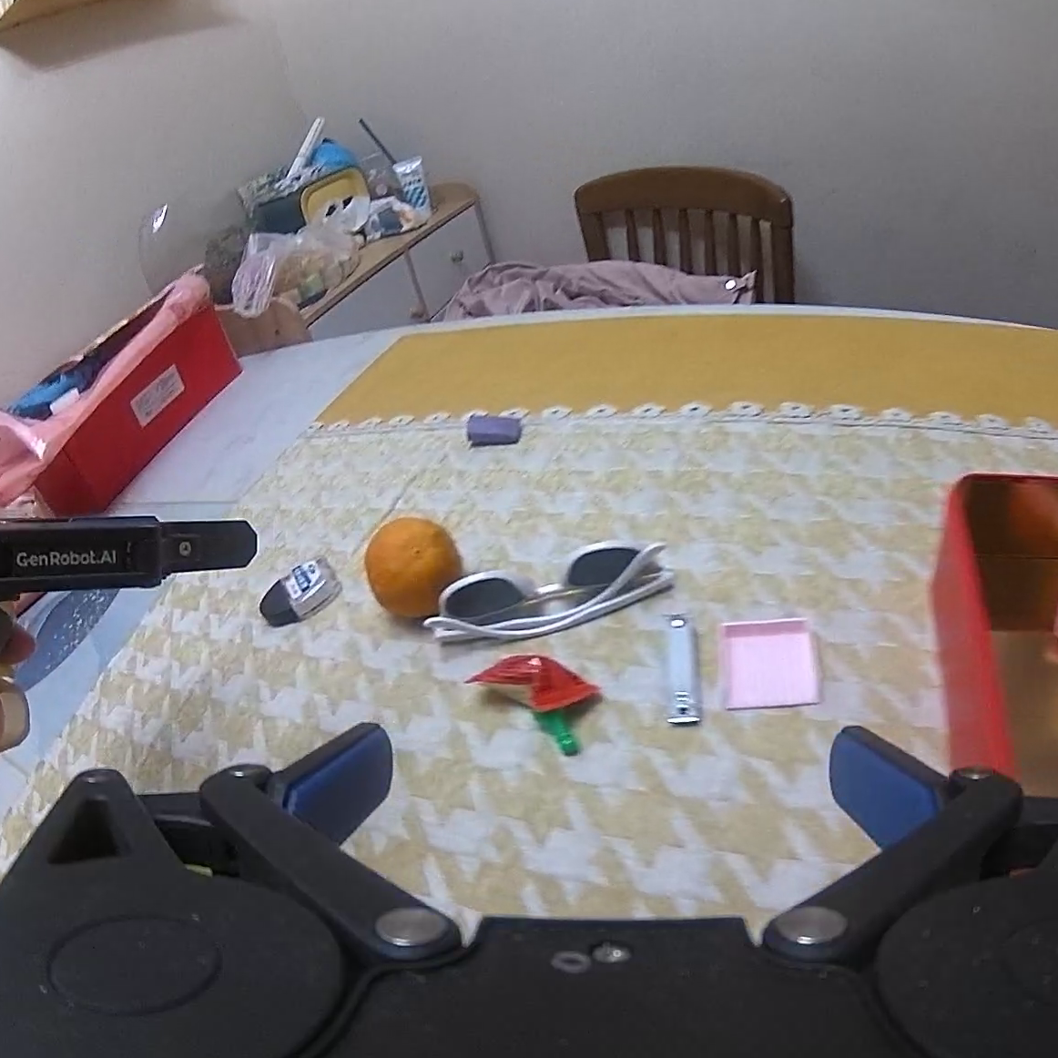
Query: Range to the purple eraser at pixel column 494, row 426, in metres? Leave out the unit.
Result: 0.483
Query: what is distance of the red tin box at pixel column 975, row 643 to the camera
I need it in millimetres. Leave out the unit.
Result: 224
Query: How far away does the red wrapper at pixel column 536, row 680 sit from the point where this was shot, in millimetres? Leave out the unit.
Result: 297
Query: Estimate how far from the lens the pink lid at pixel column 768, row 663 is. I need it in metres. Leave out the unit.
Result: 0.303
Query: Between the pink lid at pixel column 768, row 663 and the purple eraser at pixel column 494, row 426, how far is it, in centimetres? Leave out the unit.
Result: 28.1
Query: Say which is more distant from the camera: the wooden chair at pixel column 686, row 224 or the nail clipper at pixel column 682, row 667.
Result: wooden chair
